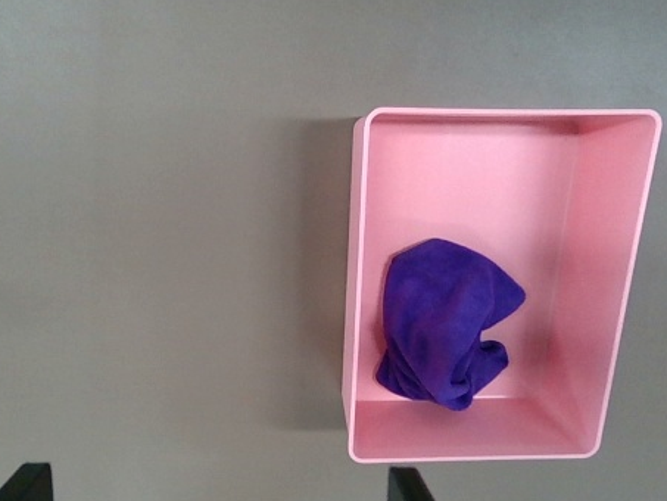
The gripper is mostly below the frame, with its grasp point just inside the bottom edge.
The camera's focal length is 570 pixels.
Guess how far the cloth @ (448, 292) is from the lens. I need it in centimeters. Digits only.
55.5
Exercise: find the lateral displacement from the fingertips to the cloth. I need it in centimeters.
right 19.4
